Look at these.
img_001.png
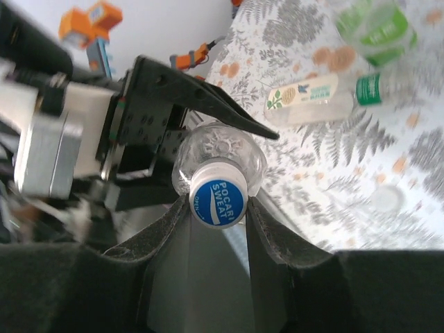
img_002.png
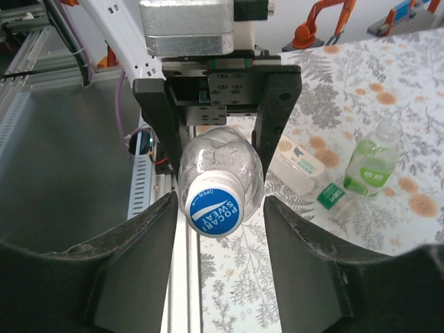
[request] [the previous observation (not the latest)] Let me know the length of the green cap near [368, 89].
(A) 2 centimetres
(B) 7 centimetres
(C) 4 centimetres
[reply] C
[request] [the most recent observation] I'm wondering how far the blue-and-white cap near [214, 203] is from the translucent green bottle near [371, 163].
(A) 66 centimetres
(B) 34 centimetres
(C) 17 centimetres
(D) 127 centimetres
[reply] B
